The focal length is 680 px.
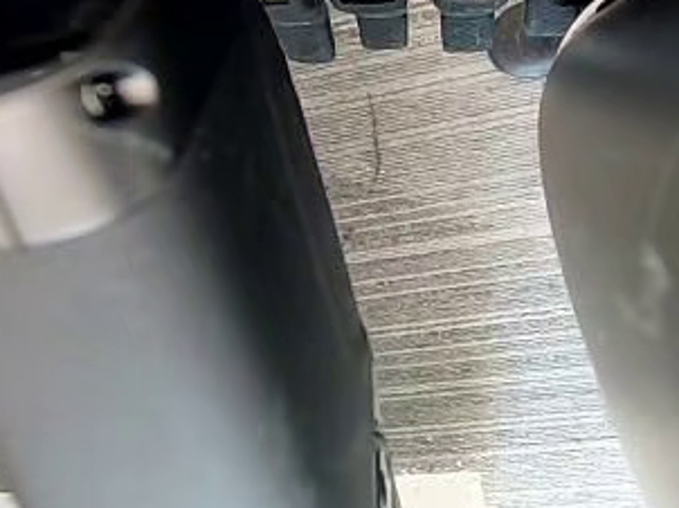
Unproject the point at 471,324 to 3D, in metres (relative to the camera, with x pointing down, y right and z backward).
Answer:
(0.077, 0.143, -0.736)

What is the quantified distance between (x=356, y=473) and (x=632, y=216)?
4.5 cm

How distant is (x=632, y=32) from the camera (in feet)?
0.243

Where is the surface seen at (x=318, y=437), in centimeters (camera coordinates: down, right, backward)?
(1.9, -0.2, -7.6)

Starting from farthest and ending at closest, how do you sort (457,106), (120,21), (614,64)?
(457,106)
(614,64)
(120,21)

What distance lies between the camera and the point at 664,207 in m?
0.073

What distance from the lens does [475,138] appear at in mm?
663

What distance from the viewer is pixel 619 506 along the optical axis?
75.7 centimetres

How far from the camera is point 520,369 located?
0.737 metres

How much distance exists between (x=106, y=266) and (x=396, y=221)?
67.2 cm

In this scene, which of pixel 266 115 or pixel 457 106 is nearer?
pixel 266 115

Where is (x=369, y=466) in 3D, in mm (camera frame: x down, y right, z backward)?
(27, 4, -90)

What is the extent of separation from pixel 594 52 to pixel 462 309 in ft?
2.183

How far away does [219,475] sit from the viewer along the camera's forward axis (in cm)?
6.8

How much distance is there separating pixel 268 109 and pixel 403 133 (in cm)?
63.1

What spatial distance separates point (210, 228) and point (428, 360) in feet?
2.388

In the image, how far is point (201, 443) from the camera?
66 millimetres

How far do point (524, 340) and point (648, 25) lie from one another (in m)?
0.682

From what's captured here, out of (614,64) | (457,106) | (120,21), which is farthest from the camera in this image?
(457,106)

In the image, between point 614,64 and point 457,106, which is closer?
point 614,64

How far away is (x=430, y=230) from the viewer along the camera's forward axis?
713 millimetres

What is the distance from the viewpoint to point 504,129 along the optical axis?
65.1 centimetres
